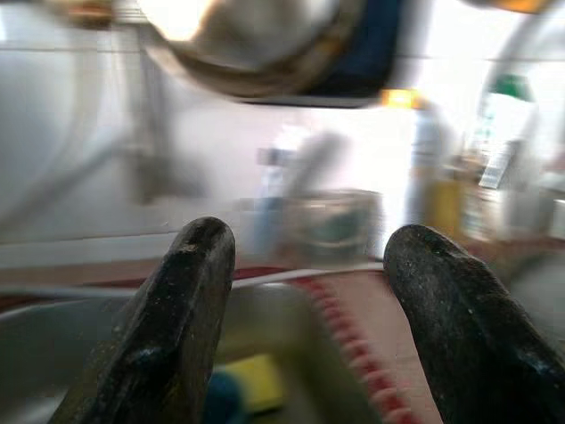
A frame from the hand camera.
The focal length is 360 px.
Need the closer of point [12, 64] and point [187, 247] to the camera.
Point [187, 247]
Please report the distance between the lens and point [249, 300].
Roughly 0.473 m
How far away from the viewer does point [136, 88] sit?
Roughly 0.453 m
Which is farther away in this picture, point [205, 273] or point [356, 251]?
Point [356, 251]
